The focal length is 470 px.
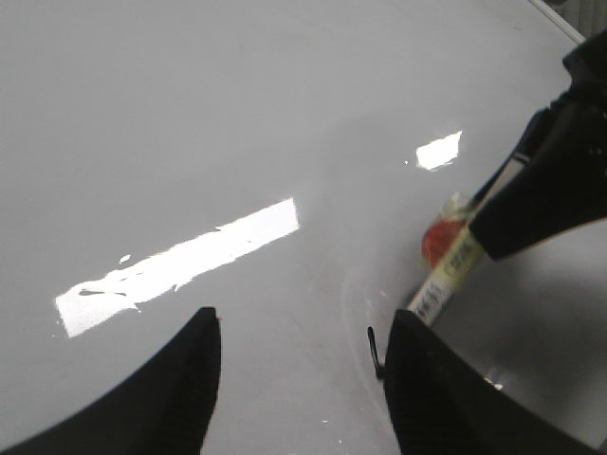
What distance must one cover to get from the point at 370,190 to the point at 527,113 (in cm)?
19.8

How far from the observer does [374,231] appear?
283 mm

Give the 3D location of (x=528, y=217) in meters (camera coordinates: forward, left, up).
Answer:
(0.221, -0.105, -0.004)

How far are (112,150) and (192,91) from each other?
0.071 metres

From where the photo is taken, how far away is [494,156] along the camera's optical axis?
360 mm

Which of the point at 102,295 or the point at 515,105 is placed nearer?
the point at 102,295

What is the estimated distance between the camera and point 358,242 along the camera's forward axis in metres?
0.276

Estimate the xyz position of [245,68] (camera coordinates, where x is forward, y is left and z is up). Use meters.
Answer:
(0.344, 0.043, 0.103)

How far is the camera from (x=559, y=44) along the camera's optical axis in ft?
1.643

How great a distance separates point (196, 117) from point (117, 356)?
0.157 m

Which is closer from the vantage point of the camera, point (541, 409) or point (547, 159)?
point (547, 159)

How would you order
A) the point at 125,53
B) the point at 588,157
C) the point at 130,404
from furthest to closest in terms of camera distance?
the point at 125,53
the point at 588,157
the point at 130,404

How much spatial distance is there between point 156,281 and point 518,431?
0.641 ft

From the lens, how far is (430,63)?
414 mm

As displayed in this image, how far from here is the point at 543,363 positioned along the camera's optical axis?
266 mm

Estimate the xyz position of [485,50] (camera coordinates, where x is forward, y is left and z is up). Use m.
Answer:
(0.452, -0.174, 0.151)

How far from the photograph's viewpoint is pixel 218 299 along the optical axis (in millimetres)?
234

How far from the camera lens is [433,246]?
25.8 cm

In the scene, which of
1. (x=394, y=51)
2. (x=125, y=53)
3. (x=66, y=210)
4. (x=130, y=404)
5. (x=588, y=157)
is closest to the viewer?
(x=130, y=404)

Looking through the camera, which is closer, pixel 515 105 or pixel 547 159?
pixel 547 159

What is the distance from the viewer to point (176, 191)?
26.6cm

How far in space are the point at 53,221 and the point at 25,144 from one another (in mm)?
52

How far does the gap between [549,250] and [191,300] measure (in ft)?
0.784
